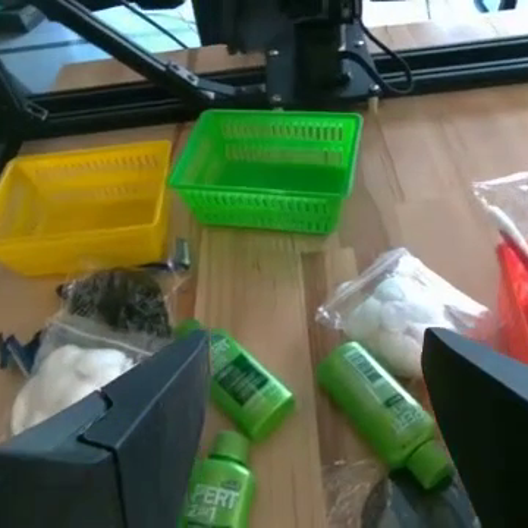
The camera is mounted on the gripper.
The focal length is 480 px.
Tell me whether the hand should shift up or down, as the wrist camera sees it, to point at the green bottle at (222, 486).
down
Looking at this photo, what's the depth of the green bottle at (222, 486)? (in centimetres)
26.3 cm
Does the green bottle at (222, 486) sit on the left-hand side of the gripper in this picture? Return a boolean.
true
